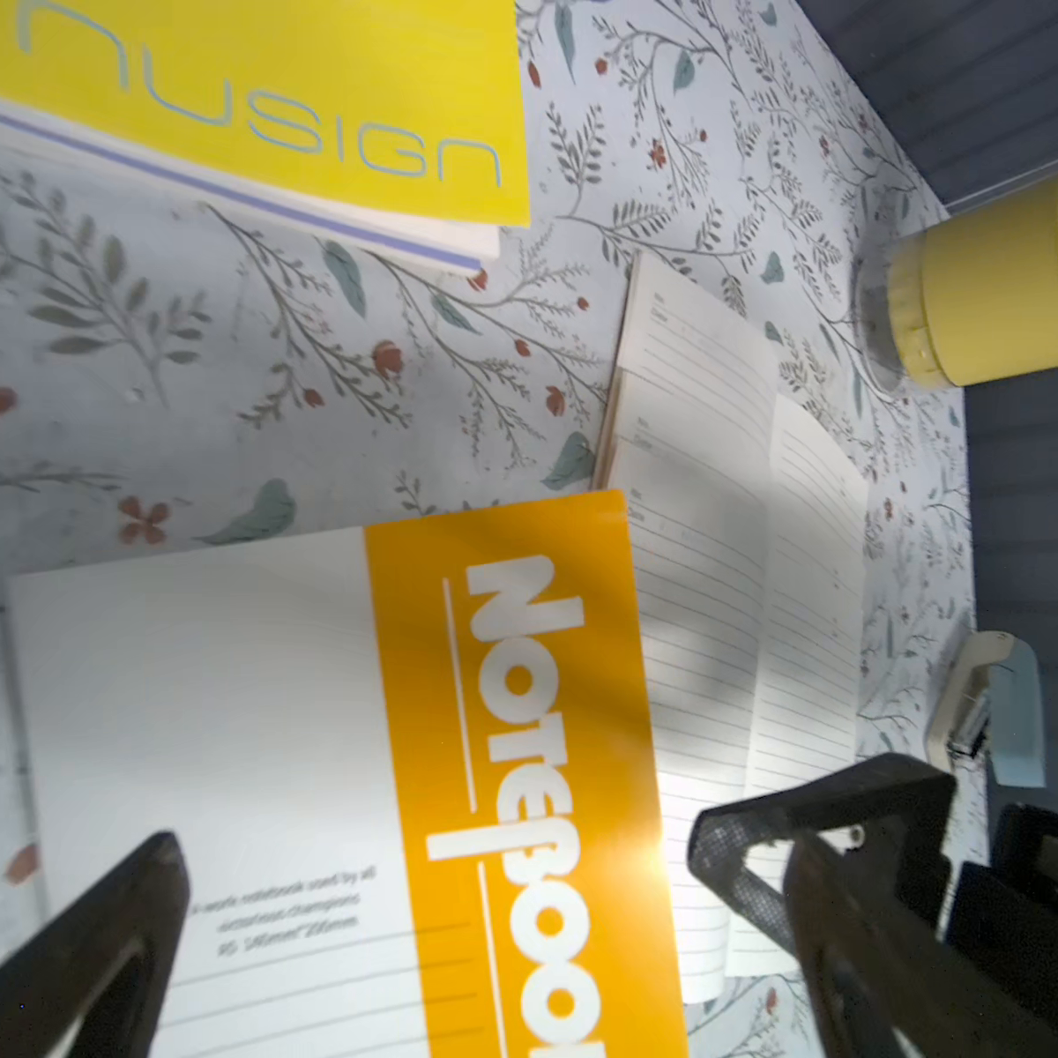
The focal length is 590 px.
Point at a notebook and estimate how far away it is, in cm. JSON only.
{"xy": [251, 736], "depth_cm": 13.7}
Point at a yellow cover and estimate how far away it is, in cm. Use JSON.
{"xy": [346, 100], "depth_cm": 16.4}
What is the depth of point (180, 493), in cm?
15.7
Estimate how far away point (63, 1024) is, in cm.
6.9
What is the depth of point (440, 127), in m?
0.18
